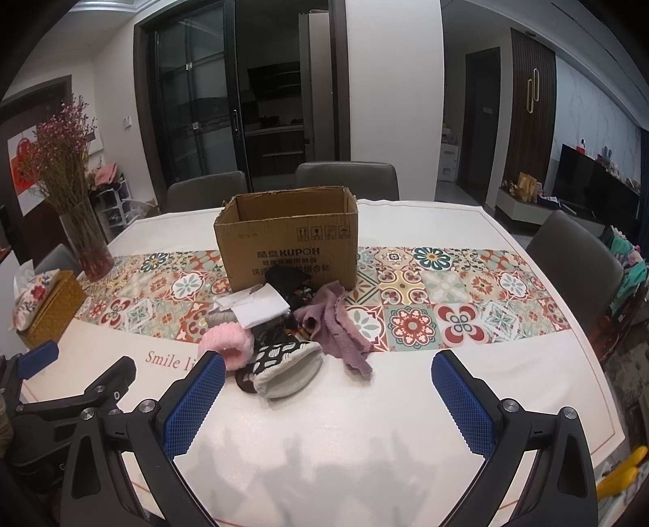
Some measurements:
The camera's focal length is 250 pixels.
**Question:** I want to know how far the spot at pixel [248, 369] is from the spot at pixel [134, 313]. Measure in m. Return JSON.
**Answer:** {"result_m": 0.342}

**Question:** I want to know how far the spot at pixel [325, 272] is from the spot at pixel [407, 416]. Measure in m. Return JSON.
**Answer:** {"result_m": 0.268}

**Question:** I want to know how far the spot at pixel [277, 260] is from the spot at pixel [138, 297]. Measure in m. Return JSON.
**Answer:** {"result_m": 0.380}

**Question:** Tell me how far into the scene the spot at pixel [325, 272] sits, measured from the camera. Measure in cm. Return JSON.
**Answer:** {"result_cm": 43.3}

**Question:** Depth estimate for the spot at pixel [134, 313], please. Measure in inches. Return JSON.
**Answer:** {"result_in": 17.0}

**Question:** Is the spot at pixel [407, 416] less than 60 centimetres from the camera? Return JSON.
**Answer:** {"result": true}

